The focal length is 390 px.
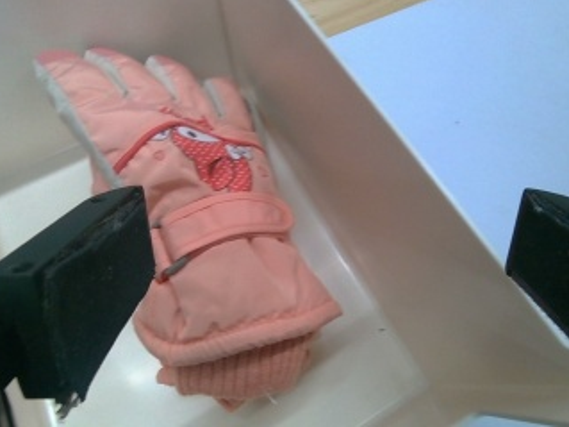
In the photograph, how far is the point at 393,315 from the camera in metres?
0.235

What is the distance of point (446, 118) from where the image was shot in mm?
311

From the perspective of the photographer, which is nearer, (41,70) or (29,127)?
(41,70)

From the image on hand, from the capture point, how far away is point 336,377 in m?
0.231

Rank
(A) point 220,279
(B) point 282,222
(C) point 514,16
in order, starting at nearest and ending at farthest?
(A) point 220,279
(B) point 282,222
(C) point 514,16

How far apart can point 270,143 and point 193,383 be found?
0.595ft

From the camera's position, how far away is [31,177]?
11.32 inches

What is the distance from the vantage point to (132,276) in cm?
8.6

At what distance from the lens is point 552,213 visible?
0.076 meters

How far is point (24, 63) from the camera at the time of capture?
0.231 m

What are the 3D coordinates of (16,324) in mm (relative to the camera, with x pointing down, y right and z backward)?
(17, -41, -61)

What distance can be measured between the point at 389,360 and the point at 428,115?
0.643 ft

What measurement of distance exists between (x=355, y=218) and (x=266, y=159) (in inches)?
2.42

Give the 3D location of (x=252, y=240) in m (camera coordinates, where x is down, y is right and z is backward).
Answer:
(0.012, -0.014, -0.173)

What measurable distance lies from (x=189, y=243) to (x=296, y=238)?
0.119 meters

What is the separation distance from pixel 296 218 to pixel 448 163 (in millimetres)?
127

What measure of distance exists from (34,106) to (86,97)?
0.086 meters

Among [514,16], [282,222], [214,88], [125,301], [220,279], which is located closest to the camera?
[125,301]

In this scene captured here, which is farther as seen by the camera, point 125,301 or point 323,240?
point 323,240

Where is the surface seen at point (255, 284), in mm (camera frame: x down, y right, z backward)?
(29, -11, -160)

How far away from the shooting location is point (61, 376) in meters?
0.064

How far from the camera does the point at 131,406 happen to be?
227 mm

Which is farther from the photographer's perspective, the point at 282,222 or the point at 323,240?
the point at 323,240
